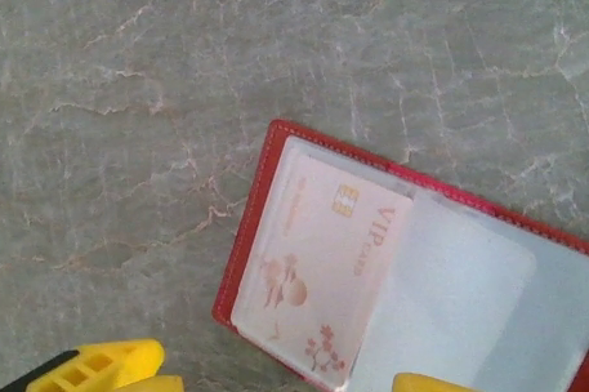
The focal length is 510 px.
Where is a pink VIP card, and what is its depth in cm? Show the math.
Location: (326, 240)
Edge pixels: (279, 359), (350, 173)
Size in the image = sqrt((350 - 279)**2 + (359 - 173)**2) = 199 px
Real size ~ 9.0 cm
Distance from the camera = focal length * real size / size in the image = 510 * 9.0 / 199 = 23.1 cm
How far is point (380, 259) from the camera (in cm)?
19.9
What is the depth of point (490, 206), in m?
0.177
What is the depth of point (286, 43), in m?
0.224
